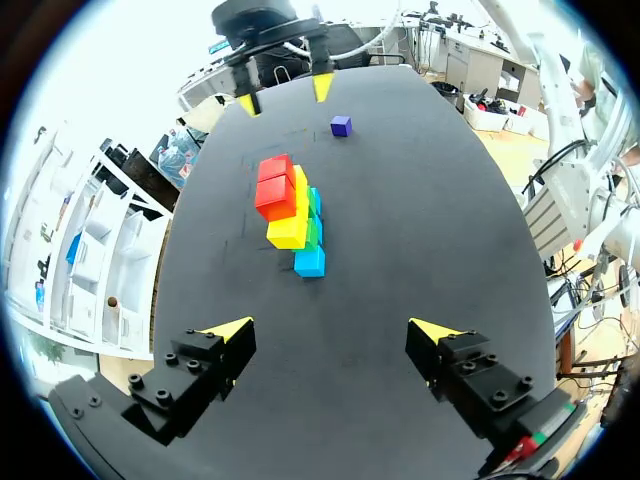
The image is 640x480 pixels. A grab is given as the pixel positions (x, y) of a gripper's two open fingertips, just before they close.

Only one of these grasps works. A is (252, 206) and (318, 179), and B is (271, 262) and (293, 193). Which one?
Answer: A

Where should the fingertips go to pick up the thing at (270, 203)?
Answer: [[252, 206], [320, 189]]

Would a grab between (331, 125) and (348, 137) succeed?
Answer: Yes

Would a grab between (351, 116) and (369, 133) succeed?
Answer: No

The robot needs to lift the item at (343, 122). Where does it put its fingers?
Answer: [[330, 129], [355, 130]]

